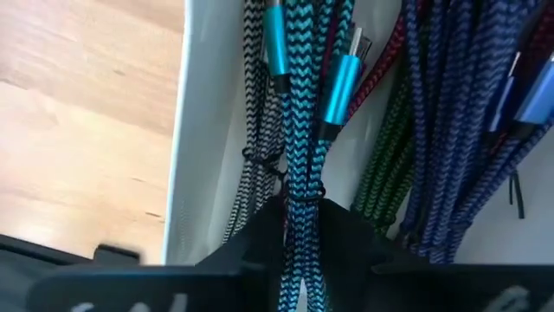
**Question:** In this photo, does the surface at <499, 123> lie less than 0.2 m from the point the shot was taken from?
**Answer:** Yes.

**Question:** How far into the scene is the surface at <549, 142>, counting from the camera? Tell me briefly.
**Answer:** Roughly 0.112 m from the viewpoint.

**Question:** Compare the depth of the surface at <375, 69> and the surface at <495, 74>; which is closer to the camera? Tell me briefly.
**Answer:** The surface at <495, 74>, it seems.

**Question:** The surface at <473, 154> is how far from the surface at <499, 123>? Tell me briefly.
**Answer:** Roughly 0.012 m in a straight line.

**Question:** How far does the surface at <16, 165> lie from the point of view of this shot? Tell me briefly.
**Answer:** It's 0.142 m away.

**Question:** Estimate the distance between the camera and the surface at <488, 97>. Tell me briefly.
**Answer:** Close to 0.083 m.

**Question:** 0.04 m: is the surface at <473, 154> farther than that from the camera?
**Answer:** Yes.

**Question:** Straight-line distance, the surface at <16, 165> to the surface at <549, 142>? Tell me briefly.
**Answer:** Around 0.246 m, point to point.

